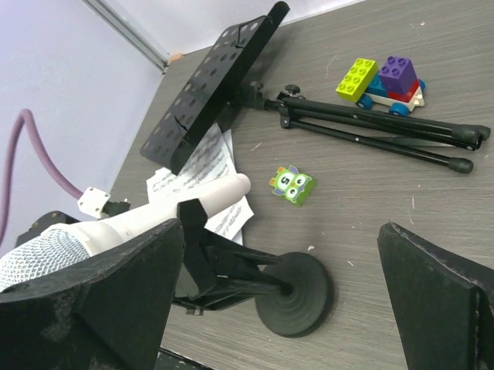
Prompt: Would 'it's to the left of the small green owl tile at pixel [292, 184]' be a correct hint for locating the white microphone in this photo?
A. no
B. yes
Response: B.

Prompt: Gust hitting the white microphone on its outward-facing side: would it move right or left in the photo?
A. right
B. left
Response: A.

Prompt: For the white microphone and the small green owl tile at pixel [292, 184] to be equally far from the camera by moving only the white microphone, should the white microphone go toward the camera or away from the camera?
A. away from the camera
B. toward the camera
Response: A.

